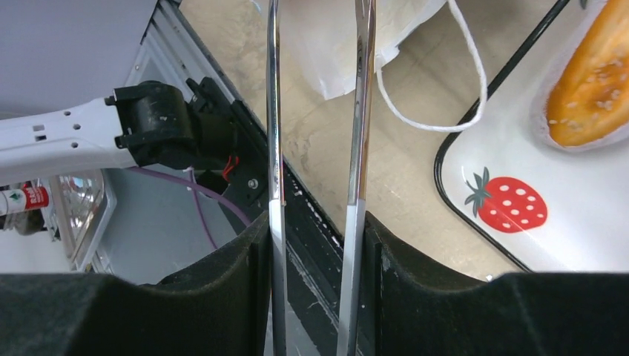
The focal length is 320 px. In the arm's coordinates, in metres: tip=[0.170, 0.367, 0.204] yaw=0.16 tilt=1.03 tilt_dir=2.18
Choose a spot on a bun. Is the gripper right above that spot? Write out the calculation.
Bun: at (588, 98)
Going straight down, the gripper lands at: (437, 196)
Gap right in the picture ≈ 0.108 m
Gap up in the picture ≈ 0.069 m
Picture right, in the arm's axes = (cos(yaw), sin(yaw)) = (cos(0.16), sin(0.16)) = (0.987, 0.159)
Picture up, in the arm's axes = (-sin(yaw), cos(yaw)) = (-0.159, 0.987)
Move = gap right * picture right + gap up * picture up = 0.108 * (0.987, 0.159) + 0.069 * (-0.159, 0.987) = (0.096, 0.085) m
New position = tip + move = (0.170, 0.367) + (0.096, 0.085) = (0.266, 0.452) m
Distance to move = sqrt(0.096^2 + 0.085^2) = 0.128 m
Lined up (within 0.02 m)? 0.128 >= 0.02, so no
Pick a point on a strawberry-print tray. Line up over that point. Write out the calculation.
Strawberry-print tray: at (540, 196)
Going straight down, the gripper lands at: (437, 196)
Gap right in the picture ≈ 0.081 m
Gap up in the picture ≈ 0.002 m
Picture right, in the arm's axes = (cos(yaw), sin(yaw)) = (cos(0.16), sin(0.16)) = (0.987, 0.159)
Picture up, in the arm's axes = (-sin(yaw), cos(yaw)) = (-0.159, 0.987)
Move = gap right * picture right + gap up * picture up = 0.081 * (0.987, 0.159) + 0.002 * (-0.159, 0.987) = (0.080, 0.015) m
New position = tip + move = (0.170, 0.367) + (0.080, 0.015) = (0.250, 0.382) m
Distance to move = sqrt(0.080^2 + 0.015^2) = 0.081 m
Lined up before the move (within 0.02 m)? 0.081 >= 0.02, so no
